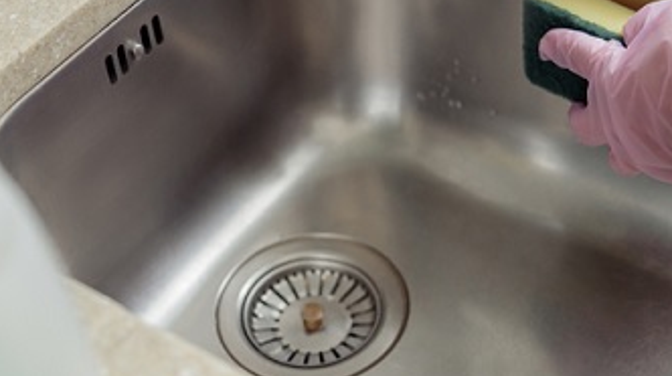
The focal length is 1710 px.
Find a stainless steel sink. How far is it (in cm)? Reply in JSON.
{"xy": [468, 184], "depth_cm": 100.6}
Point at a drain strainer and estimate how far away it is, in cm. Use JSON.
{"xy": [312, 310], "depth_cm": 94.8}
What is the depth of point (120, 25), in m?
0.90
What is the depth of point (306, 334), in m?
0.94
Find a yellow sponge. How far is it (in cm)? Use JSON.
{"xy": [565, 19], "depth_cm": 89.6}
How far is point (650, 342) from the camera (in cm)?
91.6
